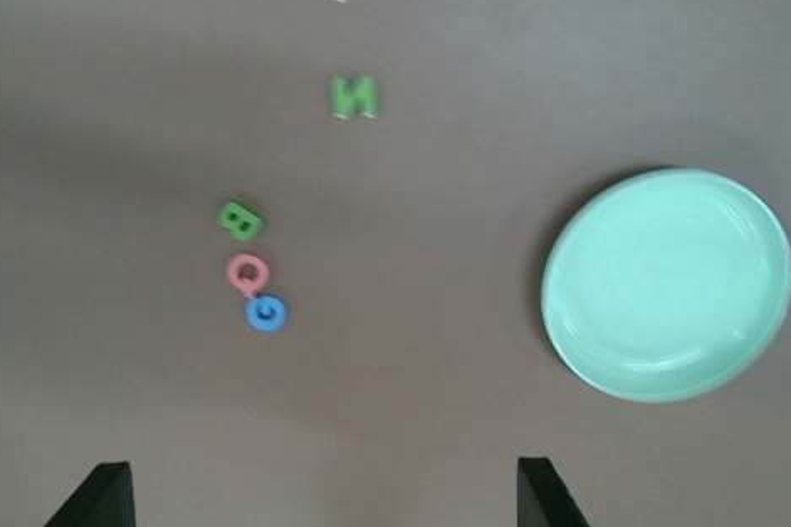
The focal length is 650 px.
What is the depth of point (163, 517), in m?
0.62
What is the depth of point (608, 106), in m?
0.50
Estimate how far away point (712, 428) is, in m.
0.58
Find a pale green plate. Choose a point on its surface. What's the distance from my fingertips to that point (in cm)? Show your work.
Where the fingertips would meet: pixel (325, 470), depth ≈ 16.4 cm
Pale green plate: pixel (669, 277), depth ≈ 53.8 cm
Ahead = object depth - fingertip depth = 53.8 - 16.4 = 37.4 cm
Right of the fingertips ≈ 26.1 cm
Down from the fingertips ≈ -2.4 cm
Total distance = √(ahead² + right² + down²) = √(37.4² + 26.1² + (-2.4)²) = 45.7 cm
